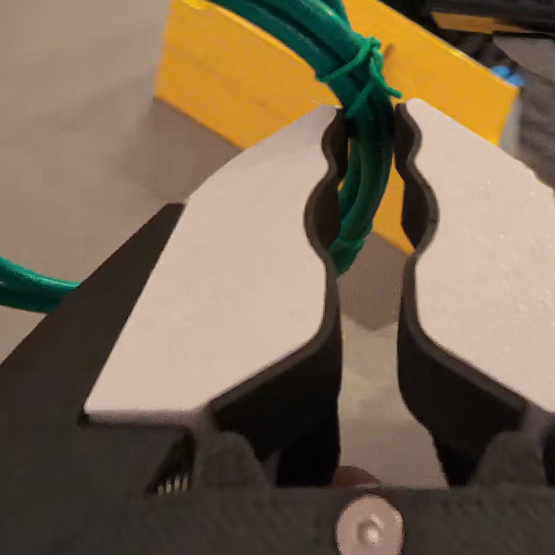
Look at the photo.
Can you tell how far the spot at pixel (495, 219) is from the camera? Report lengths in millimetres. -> 85 millimetres.
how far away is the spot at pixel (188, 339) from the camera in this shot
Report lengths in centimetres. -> 7.7 centimetres.
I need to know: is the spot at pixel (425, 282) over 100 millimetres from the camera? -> No.
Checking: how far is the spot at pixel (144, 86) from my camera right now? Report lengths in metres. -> 0.448 metres.
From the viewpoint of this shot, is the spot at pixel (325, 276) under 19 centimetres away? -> Yes.
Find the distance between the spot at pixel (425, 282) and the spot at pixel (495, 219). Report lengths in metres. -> 0.019 metres.
